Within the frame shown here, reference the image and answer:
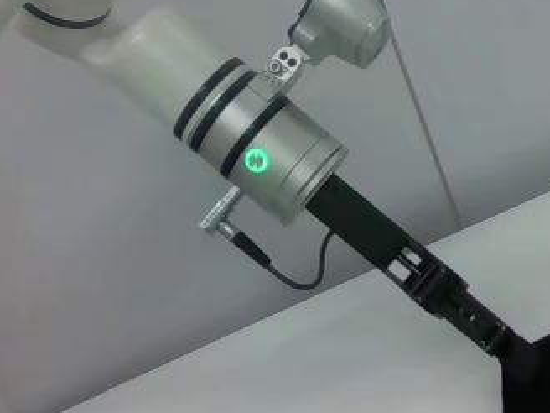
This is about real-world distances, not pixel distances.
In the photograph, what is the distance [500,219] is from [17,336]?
400 mm

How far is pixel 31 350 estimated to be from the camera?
842 millimetres

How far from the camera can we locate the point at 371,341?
2.346 ft

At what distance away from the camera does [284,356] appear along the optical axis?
75.4 centimetres

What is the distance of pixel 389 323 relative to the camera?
73.1 cm

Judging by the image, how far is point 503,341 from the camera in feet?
1.88

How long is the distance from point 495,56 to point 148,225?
322mm

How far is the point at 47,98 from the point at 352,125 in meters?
0.24

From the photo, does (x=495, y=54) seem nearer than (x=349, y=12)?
No

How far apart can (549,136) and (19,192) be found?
0.44 m

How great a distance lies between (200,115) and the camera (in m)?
0.55

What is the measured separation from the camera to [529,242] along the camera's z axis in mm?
757

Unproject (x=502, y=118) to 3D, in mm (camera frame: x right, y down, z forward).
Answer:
(195, -75, 861)

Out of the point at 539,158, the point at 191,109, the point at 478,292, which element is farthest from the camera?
the point at 539,158

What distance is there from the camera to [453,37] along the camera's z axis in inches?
32.84

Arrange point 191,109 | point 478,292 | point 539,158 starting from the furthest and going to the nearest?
1. point 539,158
2. point 478,292
3. point 191,109

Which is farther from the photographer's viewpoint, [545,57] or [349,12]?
[545,57]

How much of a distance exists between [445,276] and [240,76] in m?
0.16

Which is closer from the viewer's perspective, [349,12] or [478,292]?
[349,12]

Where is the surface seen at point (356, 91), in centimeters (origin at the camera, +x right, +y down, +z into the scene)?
(6.7, -9.5, 83.5)

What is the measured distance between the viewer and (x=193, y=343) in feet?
2.82

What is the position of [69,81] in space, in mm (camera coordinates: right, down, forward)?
(-157, -96, 786)

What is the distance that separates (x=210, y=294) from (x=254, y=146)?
0.33 meters
